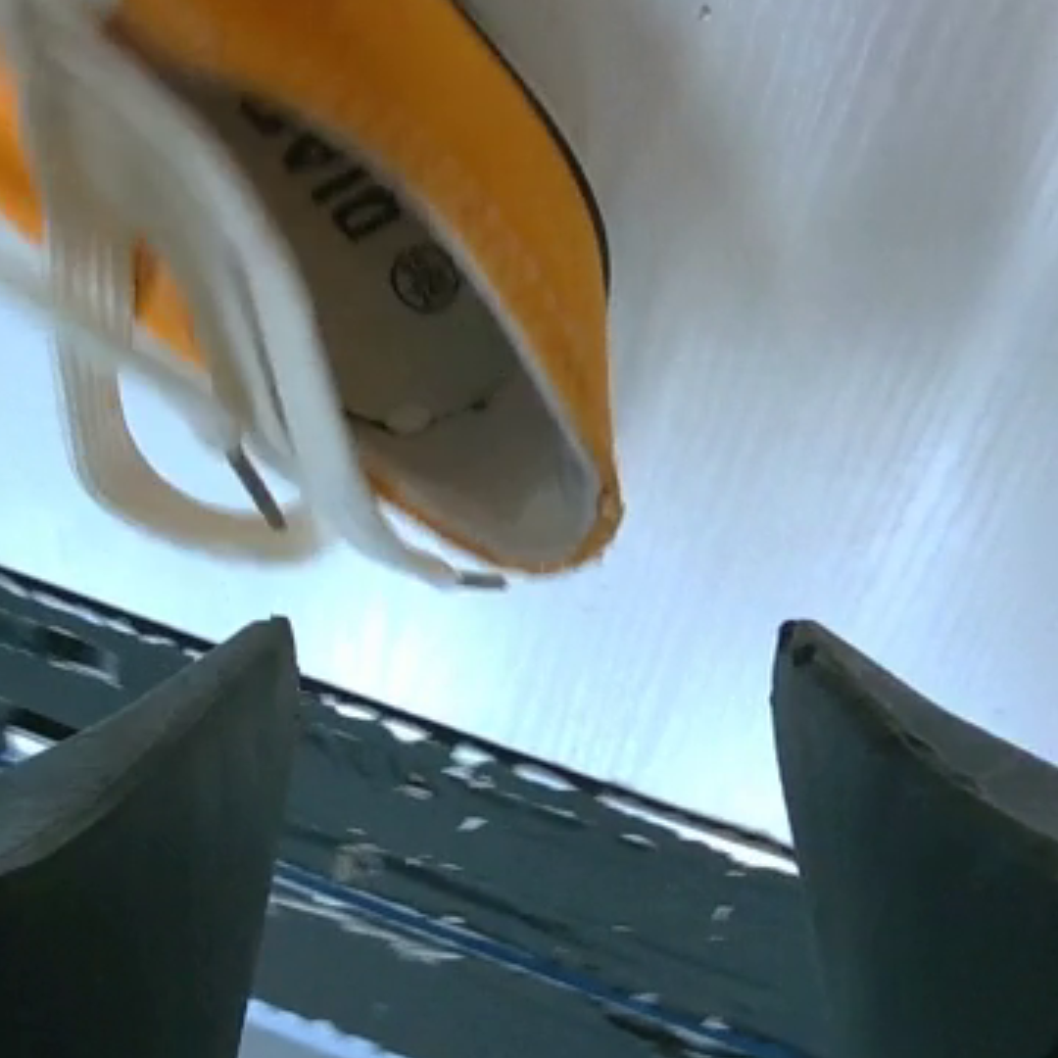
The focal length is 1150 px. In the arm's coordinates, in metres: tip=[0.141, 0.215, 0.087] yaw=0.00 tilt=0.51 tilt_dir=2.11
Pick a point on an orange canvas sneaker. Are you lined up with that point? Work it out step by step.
Orange canvas sneaker: pixel (139, 48)
Spot straight below the gripper: (650, 419)
Gap right in the image: about -0.042 m
Gap up in the image: about 0.071 m
Image right, in the arm's axes = (cos(yaw), sin(yaw)) = (cos(0.00), sin(0.00)) = (1.000, 0.000)
Image up, in the arm's axes = (-sin(yaw), cos(yaw)) = (0.000, 1.000)
Move = gap right * image right + gap up * image up = -0.042 * (1.000, 0.000) + 0.071 * (0.000, 1.000) = (-0.042, 0.071) m
Target = tip + move = (0.141, 0.215) + (-0.042, 0.071) = (0.099, 0.286) m
Distance to move = sqrt((-0.042)^2 + 0.071^2) = 0.082 m
Lined up (within 0.02 m)? 0.082 >= 0.02, so no
